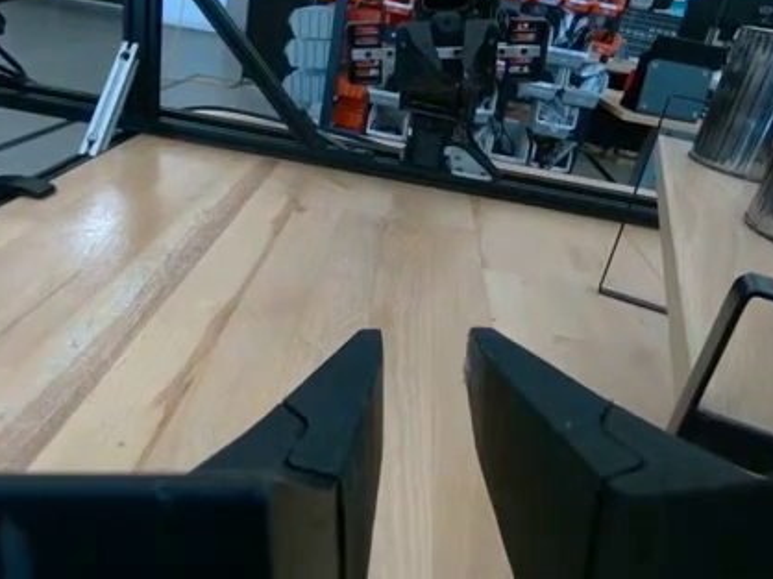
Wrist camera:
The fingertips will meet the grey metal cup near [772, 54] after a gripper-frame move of 0.24 meters to the right, 0.04 meters up and 0.28 meters forward.
